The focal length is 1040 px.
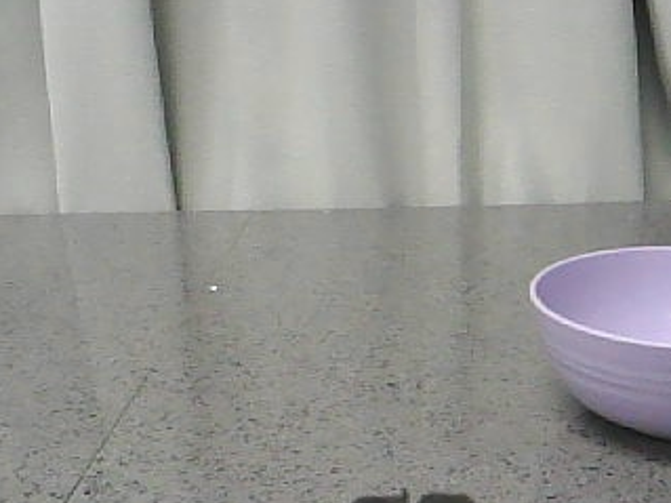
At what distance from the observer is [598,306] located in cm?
48.8

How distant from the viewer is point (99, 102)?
85.2cm

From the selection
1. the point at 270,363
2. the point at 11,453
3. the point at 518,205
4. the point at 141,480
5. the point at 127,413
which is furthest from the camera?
the point at 518,205

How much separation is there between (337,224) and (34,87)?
0.266m

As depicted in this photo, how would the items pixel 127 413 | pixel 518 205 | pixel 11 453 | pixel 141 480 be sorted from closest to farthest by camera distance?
pixel 141 480 < pixel 11 453 < pixel 127 413 < pixel 518 205

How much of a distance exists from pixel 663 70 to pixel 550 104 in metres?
0.091

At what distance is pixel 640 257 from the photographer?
0.496 meters

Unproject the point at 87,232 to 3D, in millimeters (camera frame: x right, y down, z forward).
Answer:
(-187, -13, 822)

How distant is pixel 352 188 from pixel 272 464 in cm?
45.4

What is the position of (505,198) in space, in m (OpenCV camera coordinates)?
(0.140, -0.043, 0.863)

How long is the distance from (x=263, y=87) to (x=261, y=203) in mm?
93

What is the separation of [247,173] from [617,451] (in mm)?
508

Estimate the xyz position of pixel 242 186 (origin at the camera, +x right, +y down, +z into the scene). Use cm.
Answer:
(-7.5, -5.3, 87.9)

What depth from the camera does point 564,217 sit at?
0.802 metres

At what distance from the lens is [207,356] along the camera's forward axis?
0.561 meters

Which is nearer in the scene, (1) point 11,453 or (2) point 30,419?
(1) point 11,453

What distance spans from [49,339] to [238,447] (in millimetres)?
189

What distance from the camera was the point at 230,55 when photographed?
857 millimetres

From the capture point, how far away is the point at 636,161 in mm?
836

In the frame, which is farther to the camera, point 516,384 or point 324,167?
point 324,167

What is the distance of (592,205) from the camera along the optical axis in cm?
83.5

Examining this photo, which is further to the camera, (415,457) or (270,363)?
(270,363)

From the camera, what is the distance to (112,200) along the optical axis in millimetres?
879
